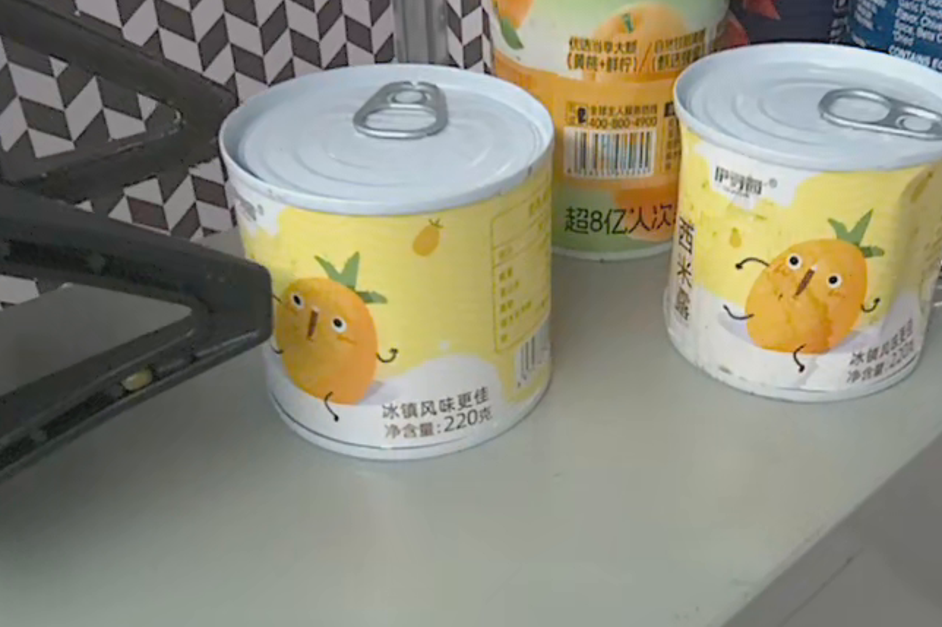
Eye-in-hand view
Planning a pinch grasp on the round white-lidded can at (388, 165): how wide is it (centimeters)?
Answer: About 6.6 centimeters across.
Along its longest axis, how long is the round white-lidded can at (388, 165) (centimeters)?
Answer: I'd put the round white-lidded can at (388, 165) at 9.8 centimeters.
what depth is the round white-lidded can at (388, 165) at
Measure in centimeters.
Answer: Estimated at 21.5 centimeters.
